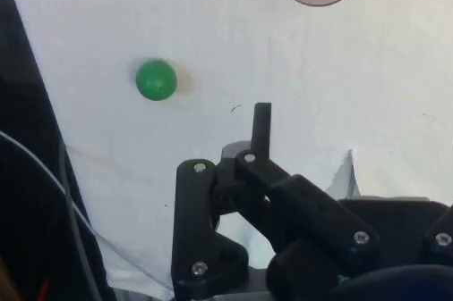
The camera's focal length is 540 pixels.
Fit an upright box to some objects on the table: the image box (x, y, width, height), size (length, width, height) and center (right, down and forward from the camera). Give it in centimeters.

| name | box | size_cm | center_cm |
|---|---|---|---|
| green ball | [136, 60, 41, 41] | [3.9, 3.2, 4.2] | [-7.3, -7.9, 62.7] |

